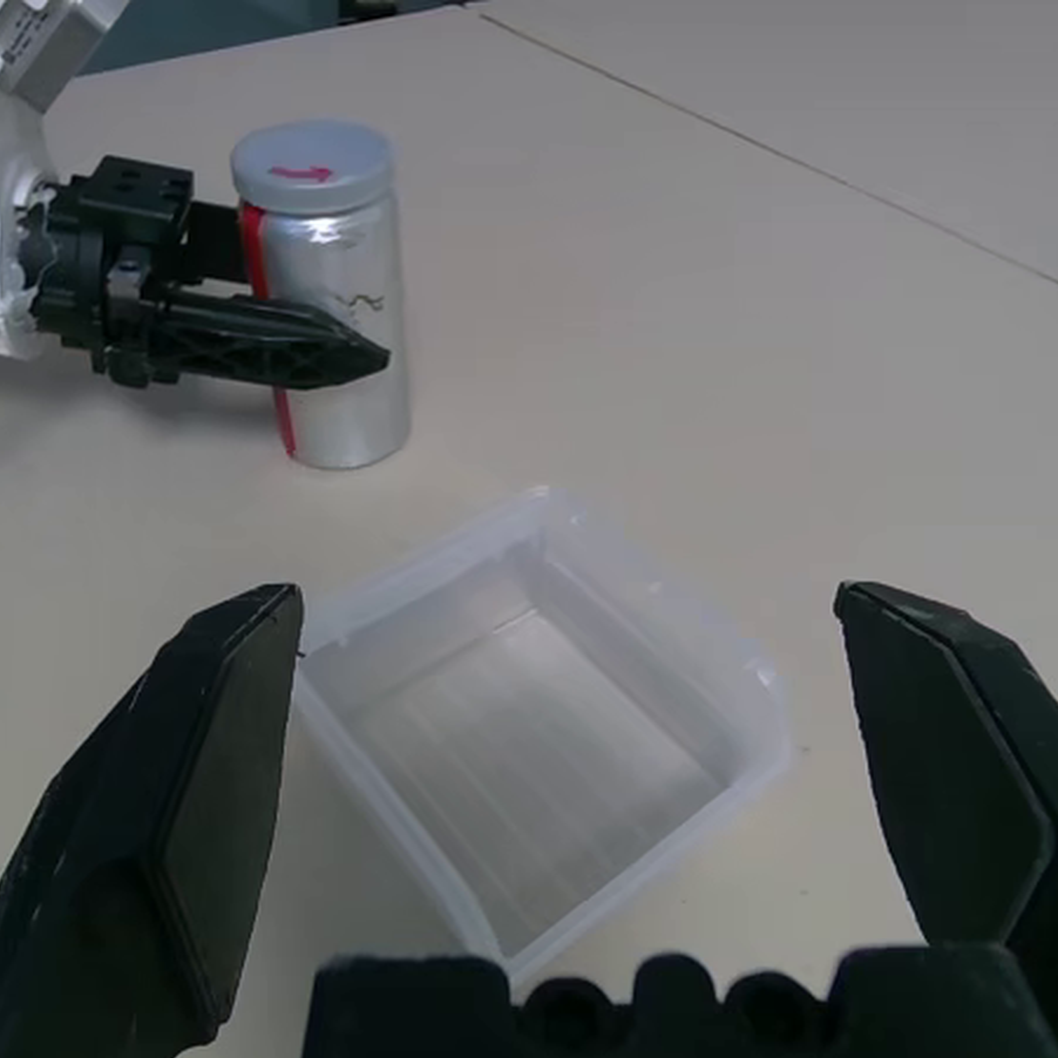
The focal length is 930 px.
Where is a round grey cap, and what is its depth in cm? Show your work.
Location: (301, 165)
Edge pixels: (233, 167), (390, 167)
Apparent size = 390 − 233 = 157 px
True size ≈ 5.2 cm
Depth = focal length × true size ÷ apparent size = 930 × 5.2 ÷ 157 = 30.8 cm
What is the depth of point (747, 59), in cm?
71.2
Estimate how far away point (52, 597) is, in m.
0.323
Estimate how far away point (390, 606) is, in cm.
28.5
